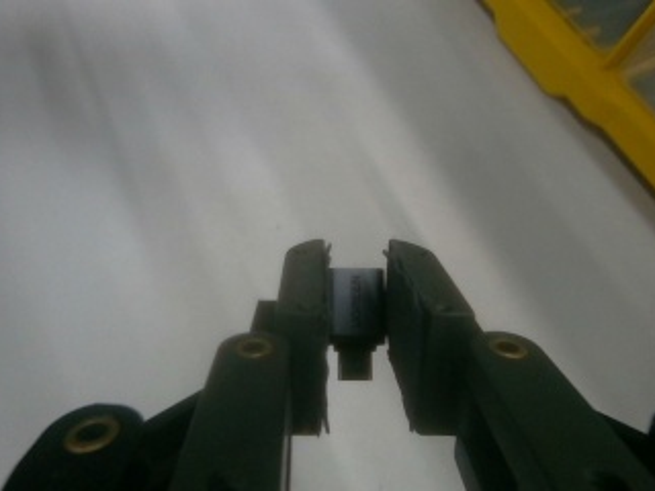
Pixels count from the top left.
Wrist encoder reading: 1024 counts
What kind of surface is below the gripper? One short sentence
It's a plain, pale grey-white surface.

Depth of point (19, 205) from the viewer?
roughly 184 millimeters

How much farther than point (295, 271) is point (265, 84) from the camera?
roughly 138 millimeters

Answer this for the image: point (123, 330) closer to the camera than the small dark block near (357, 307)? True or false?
false

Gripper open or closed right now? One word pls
Closed

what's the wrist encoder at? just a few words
1024 counts

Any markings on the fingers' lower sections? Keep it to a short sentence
There are round brass-coloured rings set into the dark parts.

